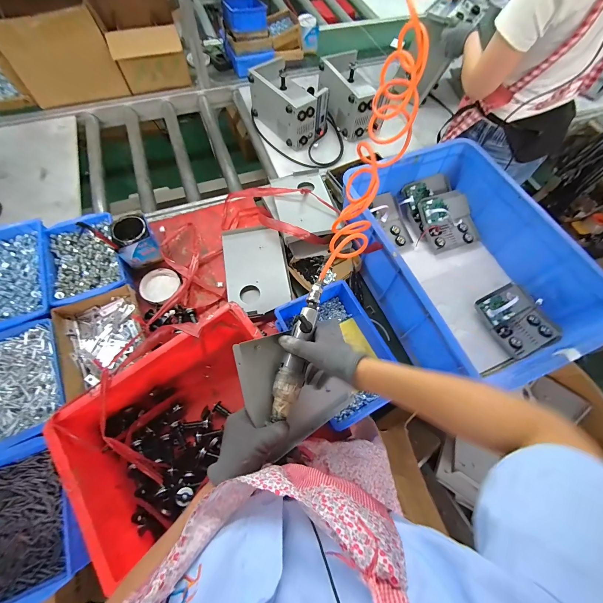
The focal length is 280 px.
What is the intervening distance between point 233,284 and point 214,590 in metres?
0.629

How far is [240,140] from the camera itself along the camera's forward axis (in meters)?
2.089

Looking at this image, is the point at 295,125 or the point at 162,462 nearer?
the point at 162,462

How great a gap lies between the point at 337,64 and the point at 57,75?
1.043m

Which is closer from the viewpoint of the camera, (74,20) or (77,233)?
(77,233)

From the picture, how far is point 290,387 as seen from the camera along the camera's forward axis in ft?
1.299

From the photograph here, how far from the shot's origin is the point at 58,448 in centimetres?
47.3

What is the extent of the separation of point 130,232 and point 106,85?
0.859 m

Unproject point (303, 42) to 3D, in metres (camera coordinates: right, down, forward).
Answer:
(0.007, -1.123, 1.203)

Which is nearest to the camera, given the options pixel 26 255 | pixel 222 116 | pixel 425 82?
pixel 26 255

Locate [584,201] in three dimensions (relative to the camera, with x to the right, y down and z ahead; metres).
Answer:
(1.366, -0.484, 1.340)

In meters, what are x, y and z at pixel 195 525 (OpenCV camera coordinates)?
(-0.082, 0.174, 0.216)

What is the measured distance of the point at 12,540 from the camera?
50.8 cm

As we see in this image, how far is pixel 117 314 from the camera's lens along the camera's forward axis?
2.301 ft

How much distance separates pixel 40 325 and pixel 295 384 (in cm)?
63.6

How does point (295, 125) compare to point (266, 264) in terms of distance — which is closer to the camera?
point (266, 264)

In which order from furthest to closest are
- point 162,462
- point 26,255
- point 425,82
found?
point 425,82 > point 26,255 > point 162,462

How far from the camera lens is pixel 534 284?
742 mm

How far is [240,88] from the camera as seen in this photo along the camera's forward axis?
3.966ft

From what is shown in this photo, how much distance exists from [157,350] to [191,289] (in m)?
0.255

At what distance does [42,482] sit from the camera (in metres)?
0.539

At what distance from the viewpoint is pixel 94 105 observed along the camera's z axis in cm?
113.3

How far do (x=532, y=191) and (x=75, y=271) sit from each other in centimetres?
212.0
